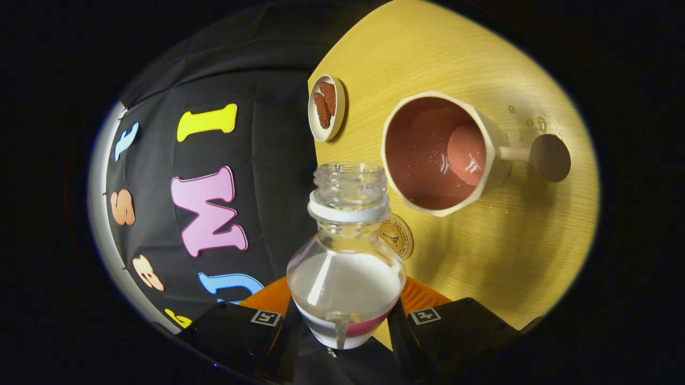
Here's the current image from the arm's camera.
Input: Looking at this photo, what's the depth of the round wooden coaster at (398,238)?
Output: 28.5cm.
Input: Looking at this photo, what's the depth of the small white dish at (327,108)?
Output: 40.1cm.
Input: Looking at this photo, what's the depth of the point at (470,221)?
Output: 17.1cm.
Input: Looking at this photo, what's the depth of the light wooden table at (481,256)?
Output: 15.7cm.
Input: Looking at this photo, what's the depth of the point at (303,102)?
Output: 66.0cm.
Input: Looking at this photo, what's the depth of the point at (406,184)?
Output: 14.4cm.
